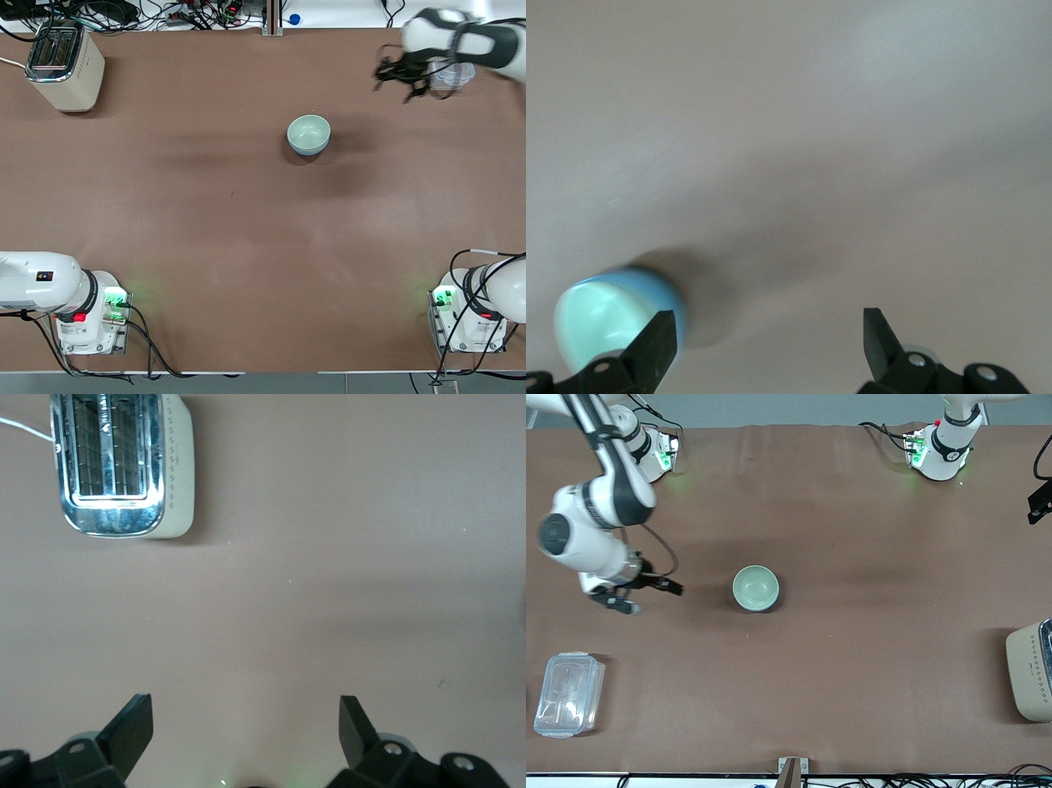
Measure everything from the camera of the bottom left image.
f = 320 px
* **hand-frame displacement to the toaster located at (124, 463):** left: 20 centimetres, then up: 23 centimetres, then forward: 32 centimetres
